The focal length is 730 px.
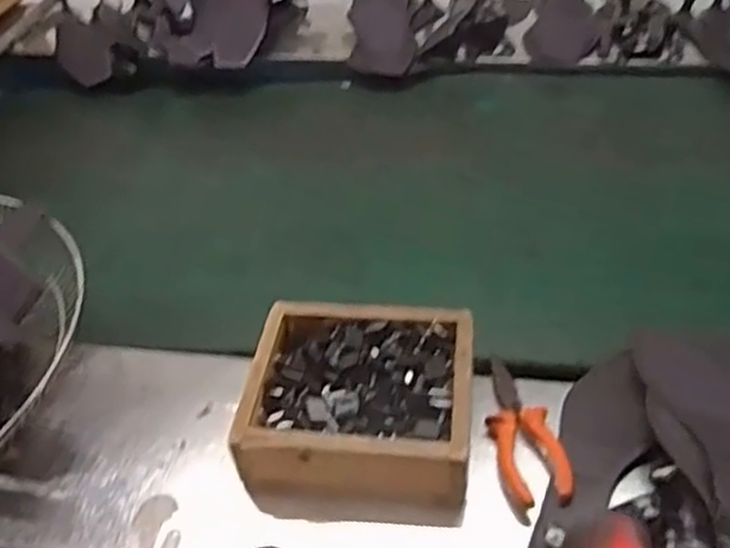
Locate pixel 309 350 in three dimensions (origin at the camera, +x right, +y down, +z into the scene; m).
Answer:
(-0.046, 0.063, 0.610)

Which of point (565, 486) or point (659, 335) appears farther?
point (659, 335)

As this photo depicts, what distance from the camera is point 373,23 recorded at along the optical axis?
3.559 ft

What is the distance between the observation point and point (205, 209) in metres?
0.944

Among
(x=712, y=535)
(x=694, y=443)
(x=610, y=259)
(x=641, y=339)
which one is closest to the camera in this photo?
(x=712, y=535)

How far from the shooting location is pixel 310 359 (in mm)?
610

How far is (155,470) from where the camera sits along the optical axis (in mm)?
621

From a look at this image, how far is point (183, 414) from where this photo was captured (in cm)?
66.1

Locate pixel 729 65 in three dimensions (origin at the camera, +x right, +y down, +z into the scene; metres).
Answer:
(0.531, -0.302, 1.026)

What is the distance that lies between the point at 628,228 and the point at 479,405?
287mm

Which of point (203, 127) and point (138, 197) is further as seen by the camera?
point (203, 127)

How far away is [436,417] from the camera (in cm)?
57.8

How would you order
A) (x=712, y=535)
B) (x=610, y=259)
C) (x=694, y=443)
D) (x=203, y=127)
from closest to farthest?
(x=712, y=535), (x=694, y=443), (x=610, y=259), (x=203, y=127)

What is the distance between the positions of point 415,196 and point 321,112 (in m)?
0.240

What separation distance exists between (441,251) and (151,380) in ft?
1.118

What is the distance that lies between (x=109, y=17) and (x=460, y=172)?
2.305ft

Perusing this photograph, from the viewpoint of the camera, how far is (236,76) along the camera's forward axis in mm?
1104

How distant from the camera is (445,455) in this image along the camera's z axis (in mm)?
541

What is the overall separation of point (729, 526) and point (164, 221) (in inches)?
27.85

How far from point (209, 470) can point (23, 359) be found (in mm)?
204

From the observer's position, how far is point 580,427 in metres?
0.608

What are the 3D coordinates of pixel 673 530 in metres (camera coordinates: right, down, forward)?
(0.211, 0.175, 0.506)

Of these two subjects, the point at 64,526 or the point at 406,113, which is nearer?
the point at 64,526
